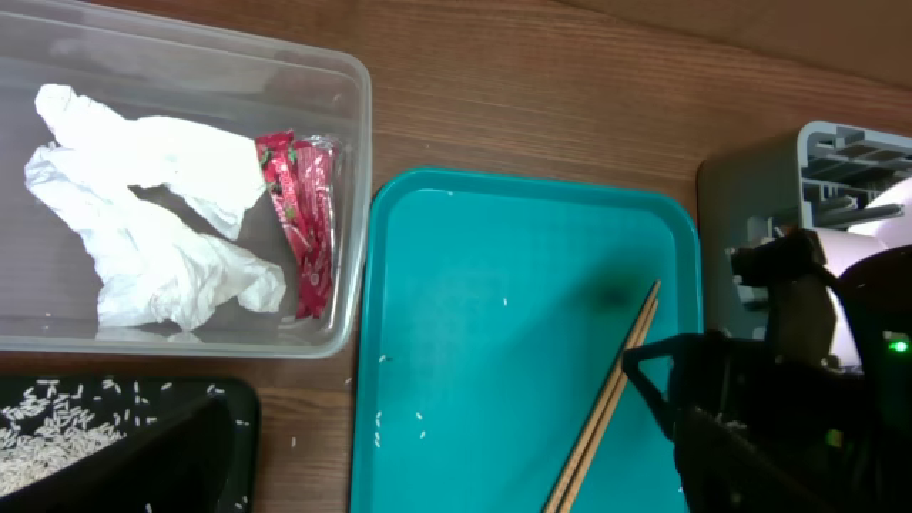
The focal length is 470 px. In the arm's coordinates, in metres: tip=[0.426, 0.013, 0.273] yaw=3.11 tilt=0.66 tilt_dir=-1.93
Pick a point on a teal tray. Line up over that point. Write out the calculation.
Teal tray: at (517, 262)
Where the gripper would land: (368, 357)
Error right in the image: about 0.123 m
Error up in the image: about 0.080 m
Image right, in the arm's axes = (cos(yaw), sin(yaw)) = (cos(3.11), sin(3.11)) = (-1.000, 0.032)
Image up, in the arm's axes = (-sin(yaw), cos(yaw)) = (-0.032, -1.000)
Move = error right * image right + error up * image up = 0.123 * (-1.000, 0.032) + 0.080 * (-0.032, -1.000) = (-0.126, -0.076) m
New position = tip + move = (0.426, 0.013) + (-0.126, -0.076) = (0.300, -0.063) m
Distance to move = sqrt((-0.126)^2 + (-0.076)^2) = 0.147 m
Lined up before moving (within 0.02 m)? 0.147 >= 0.02, so no
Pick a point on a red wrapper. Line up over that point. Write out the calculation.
Red wrapper: at (295, 161)
Where the gripper would land: (368, 357)
Error right in the image: about -0.060 m
Error up in the image: about 0.140 m
Image right, in the arm's axes = (cos(yaw), sin(yaw)) = (cos(3.11), sin(3.11)) = (-1.000, 0.032)
Image up, in the arm's axes = (-sin(yaw), cos(yaw)) = (-0.032, -1.000)
Move = error right * image right + error up * image up = -0.060 * (-1.000, 0.032) + 0.140 * (-0.032, -1.000) = (0.056, -0.142) m
New position = tip + move = (0.426, 0.013) + (0.056, -0.142) = (0.482, -0.129) m
Distance to move = sqrt(0.056^2 + (-0.142)^2) = 0.153 m
Lined up before moving (within 0.02 m)? 0.153 >= 0.02, so no
